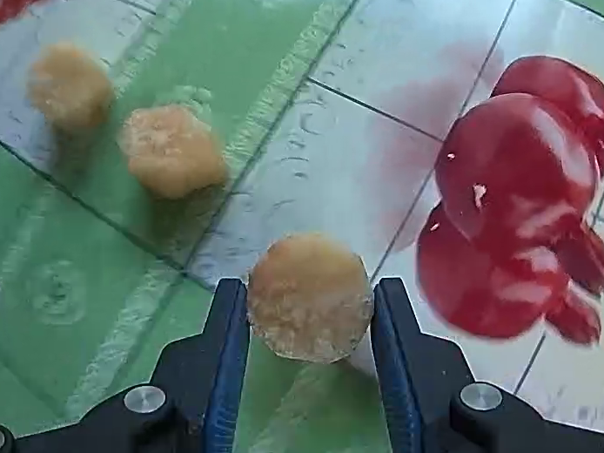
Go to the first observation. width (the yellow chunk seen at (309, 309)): 1.1 in
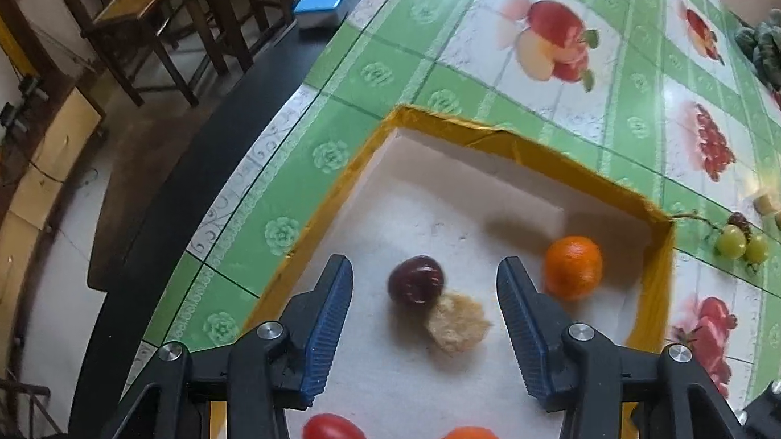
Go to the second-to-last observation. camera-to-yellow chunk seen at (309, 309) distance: 4.4 in
